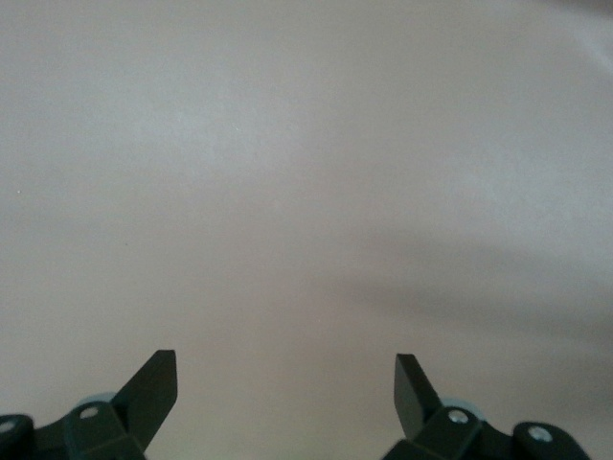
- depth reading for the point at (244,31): 580 millimeters.
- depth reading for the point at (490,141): 596 millimeters.
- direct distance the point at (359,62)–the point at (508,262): 409 millimeters.
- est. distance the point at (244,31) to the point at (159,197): 301 millimeters.
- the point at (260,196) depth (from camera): 615 millimeters.
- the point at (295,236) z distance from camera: 622 millimeters.
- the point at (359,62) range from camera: 583 millimeters.
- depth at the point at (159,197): 618 millimeters.
